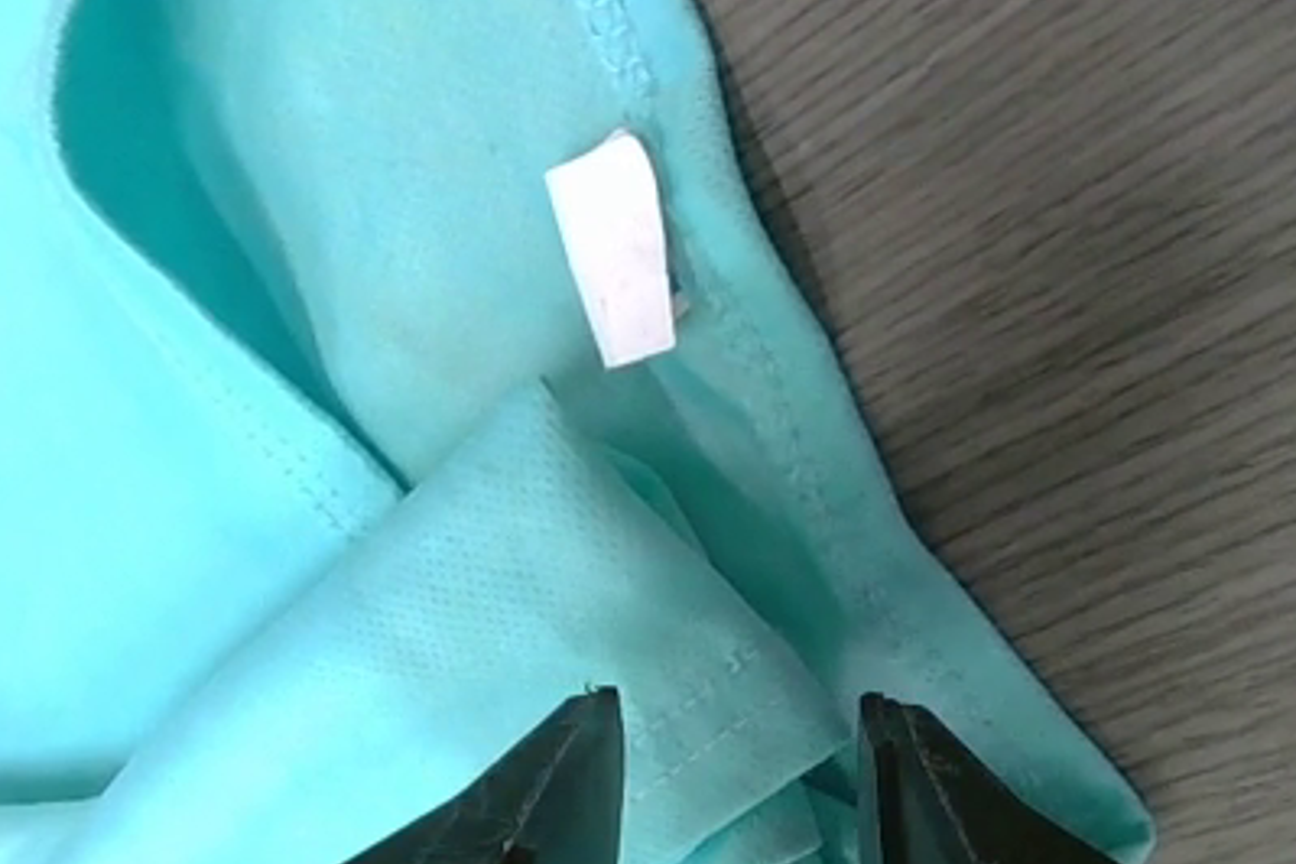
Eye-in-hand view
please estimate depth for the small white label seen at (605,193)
151 mm.
